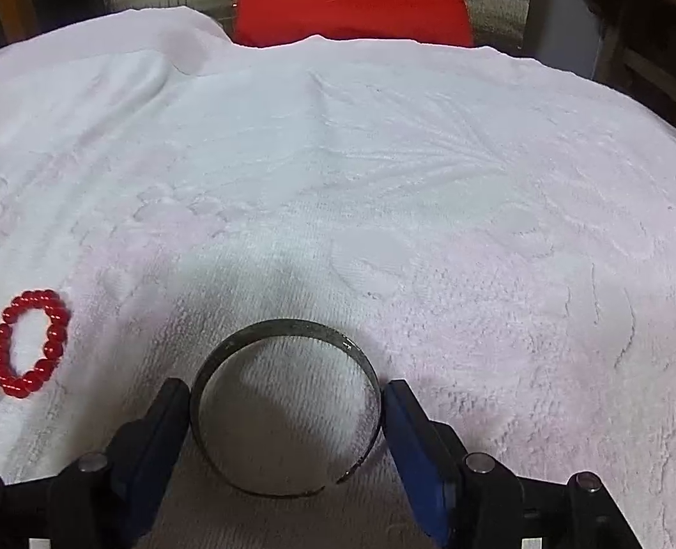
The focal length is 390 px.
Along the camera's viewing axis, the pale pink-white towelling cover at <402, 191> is 19.6 cm out.
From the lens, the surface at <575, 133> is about 27.4 cm away.
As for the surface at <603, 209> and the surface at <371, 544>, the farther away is the surface at <603, 209>.
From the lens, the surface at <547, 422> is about 11.9 cm away.
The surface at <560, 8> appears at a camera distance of 65.3 cm.
